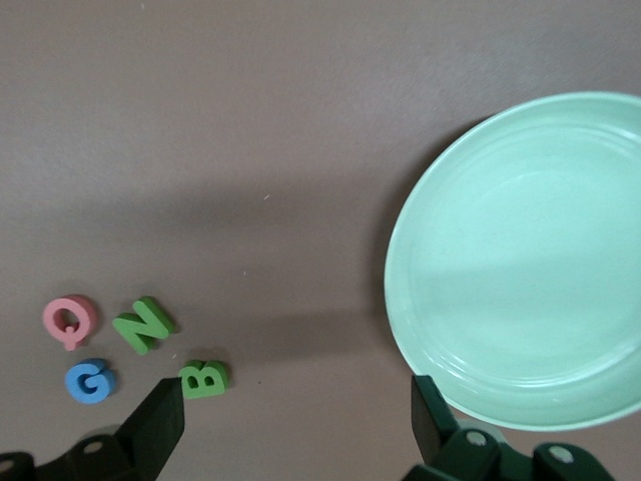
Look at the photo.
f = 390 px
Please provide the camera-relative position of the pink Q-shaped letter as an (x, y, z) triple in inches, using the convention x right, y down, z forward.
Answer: (-6.8, 2.5, 10.4)
